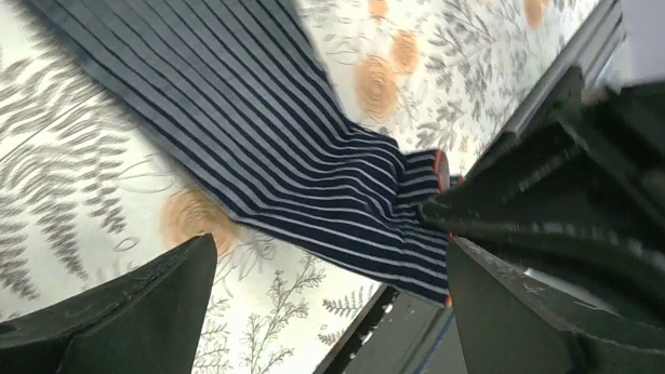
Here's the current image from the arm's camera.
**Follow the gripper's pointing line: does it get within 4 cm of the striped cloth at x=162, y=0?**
no

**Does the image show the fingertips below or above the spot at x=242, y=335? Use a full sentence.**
In the image, the fingertips are above the spot at x=242, y=335.

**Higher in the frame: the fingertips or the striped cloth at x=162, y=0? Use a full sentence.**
The striped cloth at x=162, y=0 is higher in the frame.

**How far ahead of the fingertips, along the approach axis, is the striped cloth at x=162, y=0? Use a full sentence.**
The along-axis distance from the fingertips to the striped cloth at x=162, y=0 works out to 11.5 cm.

